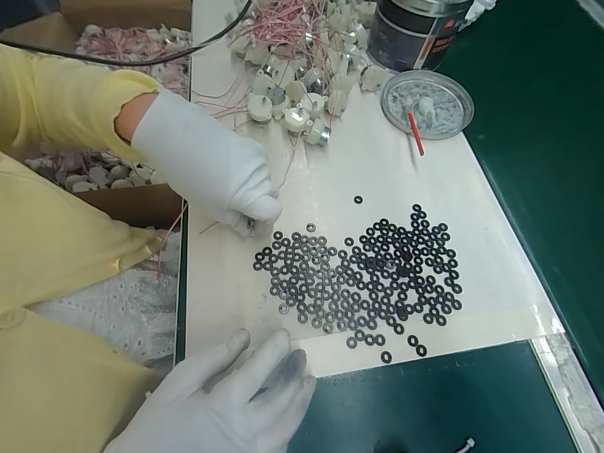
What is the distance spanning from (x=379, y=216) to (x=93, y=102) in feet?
0.973

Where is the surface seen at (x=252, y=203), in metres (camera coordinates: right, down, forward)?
(-0.044, -0.020, 0.237)

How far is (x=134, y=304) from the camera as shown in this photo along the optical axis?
258 mm

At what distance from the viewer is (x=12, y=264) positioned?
164 mm

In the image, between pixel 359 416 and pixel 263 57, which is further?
pixel 263 57

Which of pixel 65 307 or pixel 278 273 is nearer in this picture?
pixel 65 307

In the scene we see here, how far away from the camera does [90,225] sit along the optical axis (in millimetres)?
222

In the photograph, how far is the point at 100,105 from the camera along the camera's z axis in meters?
0.210

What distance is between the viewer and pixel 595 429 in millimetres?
238

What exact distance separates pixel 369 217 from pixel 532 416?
0.237 meters

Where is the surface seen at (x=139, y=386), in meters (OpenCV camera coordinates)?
(-0.140, 0.139, 0.230)

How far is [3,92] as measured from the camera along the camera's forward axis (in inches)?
8.73

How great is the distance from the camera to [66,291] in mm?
191

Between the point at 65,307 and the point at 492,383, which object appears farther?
the point at 492,383

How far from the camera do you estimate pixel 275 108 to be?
0.360 metres

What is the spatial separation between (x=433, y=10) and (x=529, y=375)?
1.428 feet

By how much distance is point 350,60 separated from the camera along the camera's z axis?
40.1 centimetres

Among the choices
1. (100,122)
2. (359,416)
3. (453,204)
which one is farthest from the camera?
(453,204)

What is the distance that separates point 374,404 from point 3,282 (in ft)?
0.947

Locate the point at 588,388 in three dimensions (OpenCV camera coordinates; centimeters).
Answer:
(27.3, 15.5, 25.3)

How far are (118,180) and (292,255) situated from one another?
0.374 metres

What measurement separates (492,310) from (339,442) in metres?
0.200

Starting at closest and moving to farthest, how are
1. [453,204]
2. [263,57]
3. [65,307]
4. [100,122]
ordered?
[65,307], [100,122], [453,204], [263,57]
